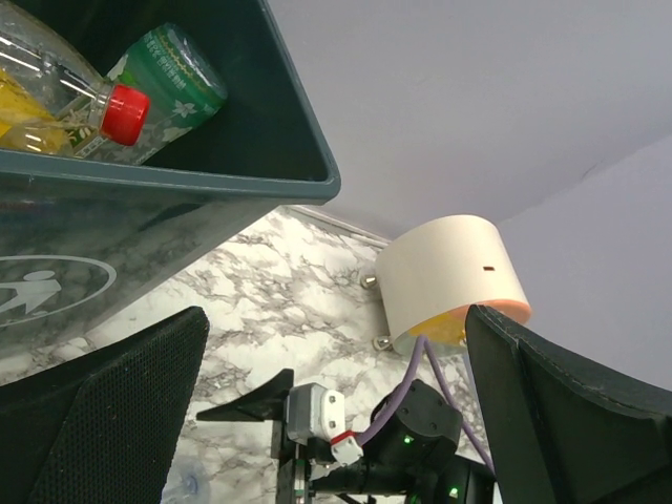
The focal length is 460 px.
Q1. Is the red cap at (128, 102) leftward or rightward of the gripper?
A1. From what I can see, left.

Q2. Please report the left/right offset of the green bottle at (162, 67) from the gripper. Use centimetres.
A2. Just about 11.5 centimetres left.

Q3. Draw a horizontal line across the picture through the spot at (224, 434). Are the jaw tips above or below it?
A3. The jaw tips appear above the spot at (224, 434) in the picture.

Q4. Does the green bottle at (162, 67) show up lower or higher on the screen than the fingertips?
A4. The green bottle at (162, 67) is higher in the picture.

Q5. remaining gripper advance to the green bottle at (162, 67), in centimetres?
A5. Approx. 19.7 centimetres.

